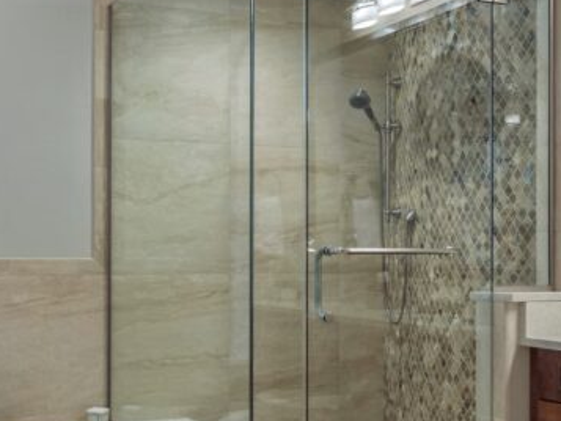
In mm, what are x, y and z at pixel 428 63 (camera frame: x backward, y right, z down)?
(-2982, 479, -495)

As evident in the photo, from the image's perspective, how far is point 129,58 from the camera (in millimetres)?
3337

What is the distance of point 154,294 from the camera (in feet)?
10.3

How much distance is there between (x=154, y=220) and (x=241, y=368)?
0.81 m

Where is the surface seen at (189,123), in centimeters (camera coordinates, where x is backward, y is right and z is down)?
(-301, -34, -32)

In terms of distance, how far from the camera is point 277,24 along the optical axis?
2.61m

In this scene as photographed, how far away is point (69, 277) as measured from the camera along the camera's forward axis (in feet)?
10.8

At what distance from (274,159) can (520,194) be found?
3.16 ft

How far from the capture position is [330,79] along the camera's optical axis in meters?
2.79

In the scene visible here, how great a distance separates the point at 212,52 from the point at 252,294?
0.86 meters

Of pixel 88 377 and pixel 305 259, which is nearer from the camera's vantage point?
pixel 305 259

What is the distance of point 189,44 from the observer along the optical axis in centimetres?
298

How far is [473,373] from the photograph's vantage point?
298cm

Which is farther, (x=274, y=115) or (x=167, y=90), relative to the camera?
(x=167, y=90)

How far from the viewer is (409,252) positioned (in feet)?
9.63

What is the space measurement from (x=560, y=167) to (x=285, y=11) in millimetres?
1091

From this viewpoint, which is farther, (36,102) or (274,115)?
(36,102)

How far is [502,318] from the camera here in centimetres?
291

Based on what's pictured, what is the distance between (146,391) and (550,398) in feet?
4.62

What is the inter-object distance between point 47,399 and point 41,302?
0.41 m

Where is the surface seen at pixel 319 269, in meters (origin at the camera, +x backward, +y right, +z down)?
(-2.72, 0.11, 0.19)
